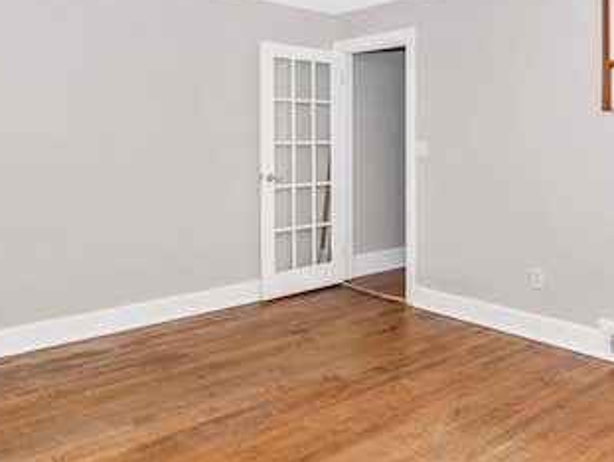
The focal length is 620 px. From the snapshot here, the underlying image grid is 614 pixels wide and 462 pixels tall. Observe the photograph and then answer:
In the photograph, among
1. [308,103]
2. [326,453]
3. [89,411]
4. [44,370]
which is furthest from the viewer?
[308,103]

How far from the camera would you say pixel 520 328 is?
4027 millimetres

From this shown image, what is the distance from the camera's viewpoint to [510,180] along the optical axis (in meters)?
4.00

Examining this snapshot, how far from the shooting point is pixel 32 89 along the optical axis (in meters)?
4.03

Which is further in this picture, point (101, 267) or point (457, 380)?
point (101, 267)

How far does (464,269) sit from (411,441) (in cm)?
188

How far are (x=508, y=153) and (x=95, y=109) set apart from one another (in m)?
2.73

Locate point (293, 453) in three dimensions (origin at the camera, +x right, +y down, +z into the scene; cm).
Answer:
(-3, 90, 275)

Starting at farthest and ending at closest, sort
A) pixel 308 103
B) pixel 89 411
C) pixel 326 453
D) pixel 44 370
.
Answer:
pixel 308 103, pixel 44 370, pixel 89 411, pixel 326 453

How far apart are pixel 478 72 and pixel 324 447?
2.65m

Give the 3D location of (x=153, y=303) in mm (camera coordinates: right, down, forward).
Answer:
(-1019, 465, 4630)

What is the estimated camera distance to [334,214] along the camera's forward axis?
5414 mm

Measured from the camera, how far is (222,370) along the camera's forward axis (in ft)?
12.2

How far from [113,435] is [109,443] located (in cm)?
7

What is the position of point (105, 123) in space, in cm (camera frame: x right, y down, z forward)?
(-129, -73, 430)

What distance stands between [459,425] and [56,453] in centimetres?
170

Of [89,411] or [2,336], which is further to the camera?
[2,336]

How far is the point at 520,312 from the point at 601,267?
27.1 inches

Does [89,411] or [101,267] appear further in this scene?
[101,267]

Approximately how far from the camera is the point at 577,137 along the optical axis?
11.6 feet

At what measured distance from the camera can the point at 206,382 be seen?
3575 mm

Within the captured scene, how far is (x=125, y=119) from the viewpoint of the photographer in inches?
172

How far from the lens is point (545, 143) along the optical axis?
374 cm
